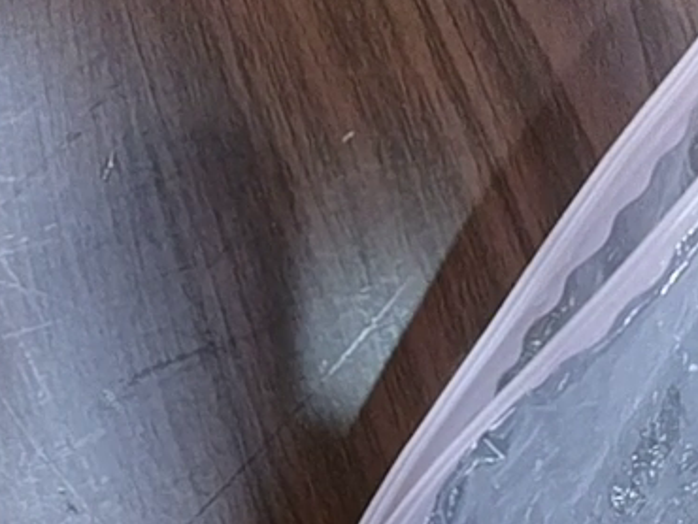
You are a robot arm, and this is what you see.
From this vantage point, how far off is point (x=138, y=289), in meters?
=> Approx. 0.116 metres.
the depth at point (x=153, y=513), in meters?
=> Approx. 0.114 metres.
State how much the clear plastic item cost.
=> Can't tell from the photo.
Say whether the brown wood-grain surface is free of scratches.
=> No, it has visible scratches.
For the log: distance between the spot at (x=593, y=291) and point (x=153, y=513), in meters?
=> Approx. 0.096 metres.
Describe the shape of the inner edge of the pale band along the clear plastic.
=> Wavy, like scallops.
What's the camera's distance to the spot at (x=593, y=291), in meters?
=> Approx. 0.118 metres.
